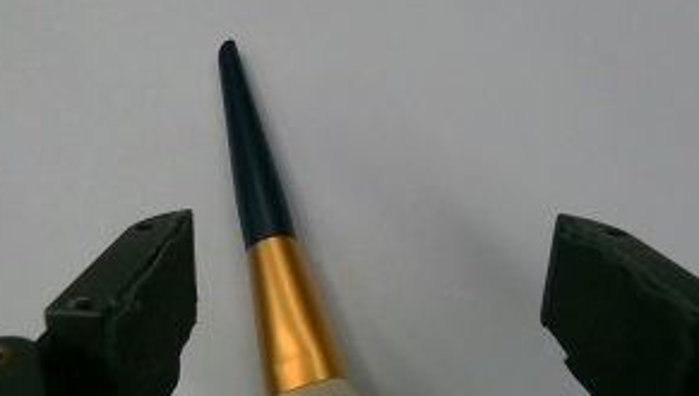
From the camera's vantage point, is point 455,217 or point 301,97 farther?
point 301,97

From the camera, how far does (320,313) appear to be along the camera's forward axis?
5.92 inches

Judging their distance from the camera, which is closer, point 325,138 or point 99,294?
point 99,294

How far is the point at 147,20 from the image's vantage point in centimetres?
22.7

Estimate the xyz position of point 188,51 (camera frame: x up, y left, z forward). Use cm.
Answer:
(6.2, 6.8, 21.8)

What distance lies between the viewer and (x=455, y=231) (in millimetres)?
175

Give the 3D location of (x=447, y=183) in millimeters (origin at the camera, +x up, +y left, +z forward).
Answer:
(5, -34, 184)

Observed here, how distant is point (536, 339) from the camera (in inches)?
6.20

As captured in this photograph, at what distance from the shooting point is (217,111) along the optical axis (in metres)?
0.20

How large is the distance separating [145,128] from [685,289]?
0.18 m

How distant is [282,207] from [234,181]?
23mm

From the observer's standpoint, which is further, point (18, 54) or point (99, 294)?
point (18, 54)

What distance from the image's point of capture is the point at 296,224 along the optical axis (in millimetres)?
176

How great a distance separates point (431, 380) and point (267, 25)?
15.8 centimetres

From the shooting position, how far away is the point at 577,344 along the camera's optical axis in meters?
0.09

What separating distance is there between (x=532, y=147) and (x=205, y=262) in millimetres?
122

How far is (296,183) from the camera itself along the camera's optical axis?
184 mm
